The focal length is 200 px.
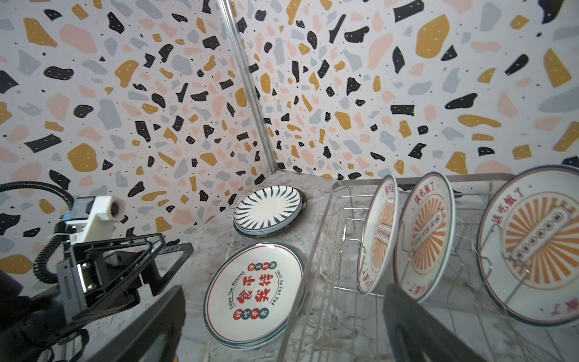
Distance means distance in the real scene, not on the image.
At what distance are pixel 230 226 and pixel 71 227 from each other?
15.39 inches

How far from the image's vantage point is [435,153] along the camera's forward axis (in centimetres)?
48.8

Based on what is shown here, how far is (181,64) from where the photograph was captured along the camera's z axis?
64.0 cm

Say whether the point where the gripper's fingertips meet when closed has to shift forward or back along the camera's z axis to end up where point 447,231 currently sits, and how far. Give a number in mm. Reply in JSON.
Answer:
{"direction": "forward", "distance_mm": 142}

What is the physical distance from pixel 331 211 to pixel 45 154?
27.57 inches

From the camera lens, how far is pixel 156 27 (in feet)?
1.919

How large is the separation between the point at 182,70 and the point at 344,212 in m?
0.640

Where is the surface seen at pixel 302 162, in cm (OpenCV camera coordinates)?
(7.1, -6.3, 81.0)

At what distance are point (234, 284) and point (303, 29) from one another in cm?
63.3

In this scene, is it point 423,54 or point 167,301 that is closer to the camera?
point 167,301

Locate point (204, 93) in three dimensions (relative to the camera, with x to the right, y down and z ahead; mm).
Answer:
(-277, -278, 699)

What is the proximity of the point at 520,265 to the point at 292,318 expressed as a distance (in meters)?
0.325

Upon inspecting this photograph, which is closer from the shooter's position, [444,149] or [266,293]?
[266,293]

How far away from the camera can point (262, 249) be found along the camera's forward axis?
47.2 centimetres

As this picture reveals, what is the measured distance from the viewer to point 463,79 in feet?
1.308

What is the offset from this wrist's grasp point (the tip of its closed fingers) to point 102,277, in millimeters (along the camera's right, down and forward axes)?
(-183, 42, 109)

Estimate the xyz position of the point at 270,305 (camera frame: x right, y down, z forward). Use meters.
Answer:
(-0.027, 0.214, 0.368)

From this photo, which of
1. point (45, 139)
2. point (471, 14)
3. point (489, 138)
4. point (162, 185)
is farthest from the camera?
point (162, 185)

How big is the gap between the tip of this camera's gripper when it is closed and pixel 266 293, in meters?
0.334

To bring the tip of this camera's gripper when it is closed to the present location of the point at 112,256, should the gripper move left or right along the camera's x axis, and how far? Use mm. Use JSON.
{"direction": "left", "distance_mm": 215}

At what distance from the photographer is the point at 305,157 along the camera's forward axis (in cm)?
78.6

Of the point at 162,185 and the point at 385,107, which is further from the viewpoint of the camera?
the point at 162,185

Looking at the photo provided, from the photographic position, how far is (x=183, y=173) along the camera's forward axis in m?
0.683

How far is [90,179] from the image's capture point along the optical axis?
526 mm

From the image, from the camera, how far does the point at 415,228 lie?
0.341 meters

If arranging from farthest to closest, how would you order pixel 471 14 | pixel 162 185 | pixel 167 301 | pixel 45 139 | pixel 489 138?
pixel 162 185, pixel 45 139, pixel 489 138, pixel 471 14, pixel 167 301

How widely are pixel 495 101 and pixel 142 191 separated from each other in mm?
873
